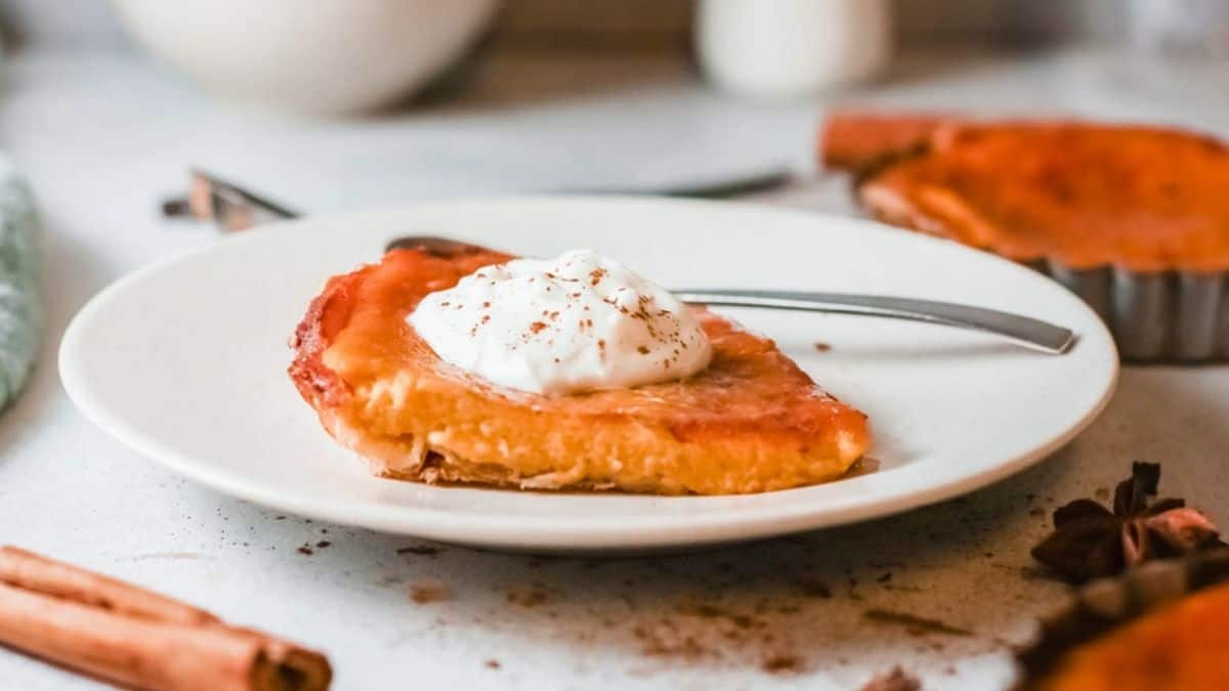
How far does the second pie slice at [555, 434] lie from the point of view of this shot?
Depth: 18.2 inches.

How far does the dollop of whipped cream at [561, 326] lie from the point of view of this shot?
Depth: 19.0 inches.

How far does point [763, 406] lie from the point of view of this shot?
Depth: 18.6 inches.

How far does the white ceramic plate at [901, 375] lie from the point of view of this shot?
Depth: 20.5 inches.

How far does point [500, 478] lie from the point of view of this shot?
Depth: 18.3 inches.

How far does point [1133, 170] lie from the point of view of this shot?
Depth: 26.9 inches.

